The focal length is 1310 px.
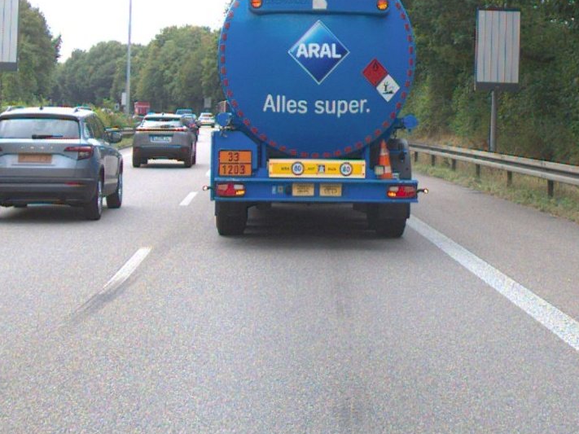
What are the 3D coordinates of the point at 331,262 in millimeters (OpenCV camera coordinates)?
(463, 471, 14329)

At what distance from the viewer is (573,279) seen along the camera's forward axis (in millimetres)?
12477

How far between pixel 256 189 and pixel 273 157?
1.03 meters

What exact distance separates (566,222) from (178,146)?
1981 cm

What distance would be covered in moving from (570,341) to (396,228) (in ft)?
24.2

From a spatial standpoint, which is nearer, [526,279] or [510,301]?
[510,301]

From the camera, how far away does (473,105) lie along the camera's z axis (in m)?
55.3

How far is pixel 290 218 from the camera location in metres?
20.1

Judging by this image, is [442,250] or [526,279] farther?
[442,250]

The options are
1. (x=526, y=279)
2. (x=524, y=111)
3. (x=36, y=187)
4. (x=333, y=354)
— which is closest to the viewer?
(x=333, y=354)

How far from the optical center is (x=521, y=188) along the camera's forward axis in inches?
1093

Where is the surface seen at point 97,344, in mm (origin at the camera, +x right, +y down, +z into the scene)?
(-1241, 778, 8614)

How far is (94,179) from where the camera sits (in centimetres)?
1871

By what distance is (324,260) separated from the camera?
14.1 meters

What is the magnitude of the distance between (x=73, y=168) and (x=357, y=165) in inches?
189

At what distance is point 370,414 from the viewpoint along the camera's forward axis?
6670 millimetres

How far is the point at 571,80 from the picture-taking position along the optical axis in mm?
37019

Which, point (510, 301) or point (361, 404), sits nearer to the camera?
point (361, 404)

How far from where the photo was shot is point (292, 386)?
7.48 m

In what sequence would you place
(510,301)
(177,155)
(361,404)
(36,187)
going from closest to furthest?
(361,404)
(510,301)
(36,187)
(177,155)

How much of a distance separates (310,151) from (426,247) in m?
1.86

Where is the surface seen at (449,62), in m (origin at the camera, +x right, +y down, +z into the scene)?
(7.11, -6.54, 57.91)

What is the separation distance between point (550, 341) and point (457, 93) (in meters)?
51.1
